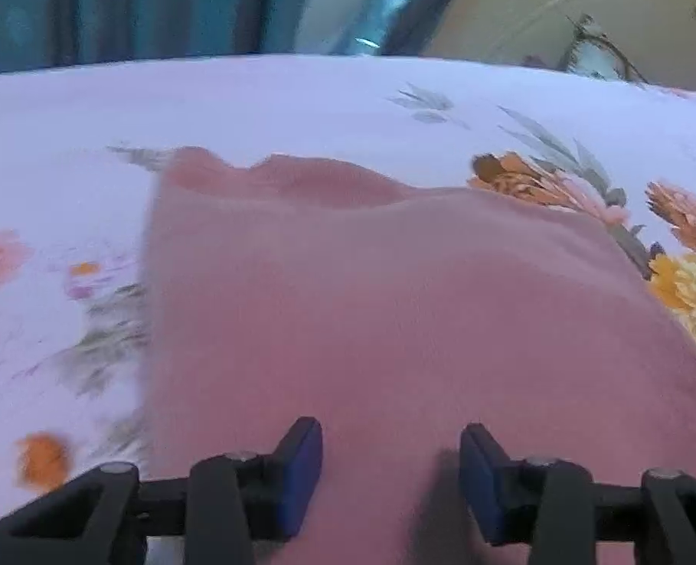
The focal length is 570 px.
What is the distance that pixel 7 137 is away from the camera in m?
0.342

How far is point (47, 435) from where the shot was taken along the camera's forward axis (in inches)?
7.31

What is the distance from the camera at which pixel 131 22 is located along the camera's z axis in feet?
3.687

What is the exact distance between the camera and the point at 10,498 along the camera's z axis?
163mm

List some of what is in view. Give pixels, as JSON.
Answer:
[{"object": "pink knitted garment", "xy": [406, 309]}]

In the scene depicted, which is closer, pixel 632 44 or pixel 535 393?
pixel 535 393

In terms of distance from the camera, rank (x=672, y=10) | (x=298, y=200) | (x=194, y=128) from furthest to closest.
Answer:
1. (x=672, y=10)
2. (x=194, y=128)
3. (x=298, y=200)

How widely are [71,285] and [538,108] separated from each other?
0.436 metres

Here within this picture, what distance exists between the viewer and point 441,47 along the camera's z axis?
1372mm

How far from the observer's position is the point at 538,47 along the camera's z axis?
4.667ft

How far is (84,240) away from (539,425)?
0.229 m

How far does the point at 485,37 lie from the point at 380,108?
1.115 metres

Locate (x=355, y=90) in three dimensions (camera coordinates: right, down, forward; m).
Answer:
(0.005, -0.160, 0.460)

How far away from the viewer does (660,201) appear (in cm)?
42.5

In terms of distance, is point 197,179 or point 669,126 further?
point 669,126

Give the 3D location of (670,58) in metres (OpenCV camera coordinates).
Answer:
(1.006, -0.727, 1.515)

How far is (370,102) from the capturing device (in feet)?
1.462

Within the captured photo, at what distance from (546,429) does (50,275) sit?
0.744 ft
